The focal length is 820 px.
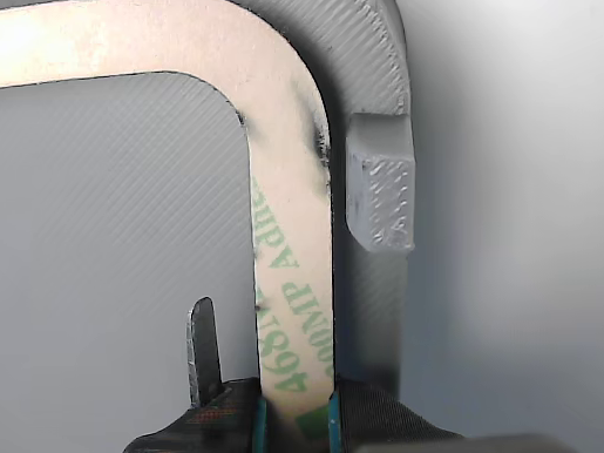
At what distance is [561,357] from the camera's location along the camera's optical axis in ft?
0.59

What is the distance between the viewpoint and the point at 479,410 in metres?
0.19

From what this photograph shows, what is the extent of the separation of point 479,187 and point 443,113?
1.8 cm

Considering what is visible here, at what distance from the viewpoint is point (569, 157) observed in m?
0.16

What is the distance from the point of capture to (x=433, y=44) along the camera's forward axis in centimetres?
15.8

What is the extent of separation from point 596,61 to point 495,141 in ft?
0.09

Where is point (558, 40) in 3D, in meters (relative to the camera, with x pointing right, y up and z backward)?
(0.052, 0.038, -0.154)

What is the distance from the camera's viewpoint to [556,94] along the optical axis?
0.520 ft

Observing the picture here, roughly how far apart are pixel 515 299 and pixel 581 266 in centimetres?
1.7

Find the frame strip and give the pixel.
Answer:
(290, 220)

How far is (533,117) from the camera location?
16.1 centimetres

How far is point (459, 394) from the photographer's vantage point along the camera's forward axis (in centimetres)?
18.7

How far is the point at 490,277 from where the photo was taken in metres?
0.17

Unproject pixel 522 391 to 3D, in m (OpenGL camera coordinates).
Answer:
(0.053, -0.039, -0.185)

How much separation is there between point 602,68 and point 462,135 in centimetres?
3.4
